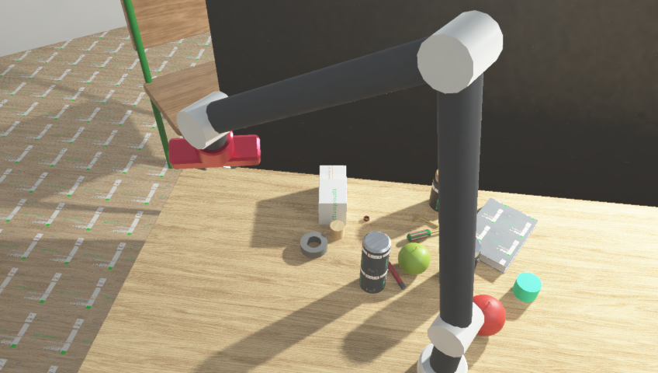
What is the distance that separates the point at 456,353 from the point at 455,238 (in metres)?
0.225

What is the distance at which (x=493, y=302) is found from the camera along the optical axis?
3.017ft

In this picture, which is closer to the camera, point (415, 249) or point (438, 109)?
point (438, 109)

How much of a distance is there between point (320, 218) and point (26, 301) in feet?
4.351

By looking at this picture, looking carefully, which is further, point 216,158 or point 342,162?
point 342,162

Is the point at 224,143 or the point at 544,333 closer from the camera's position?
the point at 224,143

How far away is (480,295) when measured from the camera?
937mm

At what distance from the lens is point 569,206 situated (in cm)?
119.9

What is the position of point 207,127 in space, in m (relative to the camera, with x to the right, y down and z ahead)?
(-0.173, -0.083, 0.722)

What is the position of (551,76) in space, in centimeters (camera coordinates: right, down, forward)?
(60.3, -29.8, 137.3)

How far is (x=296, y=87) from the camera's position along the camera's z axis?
2.054 feet

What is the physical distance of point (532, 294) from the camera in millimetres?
986

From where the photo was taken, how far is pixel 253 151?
2.940 ft

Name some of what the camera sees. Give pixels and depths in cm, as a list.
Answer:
- screwdriver (420, 235): 110.6 cm
- book (502, 233): 110.5 cm

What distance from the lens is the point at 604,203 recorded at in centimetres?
120.6

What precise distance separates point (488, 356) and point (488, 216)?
0.336 meters

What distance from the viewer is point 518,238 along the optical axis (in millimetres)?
1094

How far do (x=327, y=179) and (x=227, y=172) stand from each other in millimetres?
280
